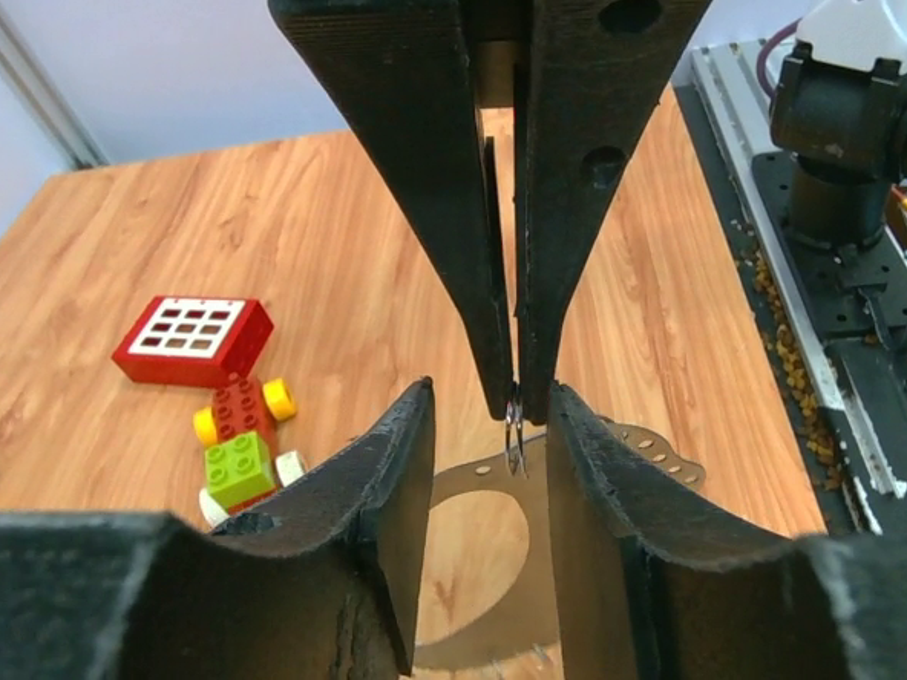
**Question:** If the right half of the photo were blacked out, could you still see the white grid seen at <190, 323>?
**Answer:** yes

**Question:** To bring the white grid and the gripper together by moving only the white grid, which way should it go in the camera view: left or right?
**Answer:** right

**Question:** If the robot must leave behind whichever item appears nearer the top of the photo, which of the block seen at <239, 481> or the white grid does it take?
**Answer:** the block

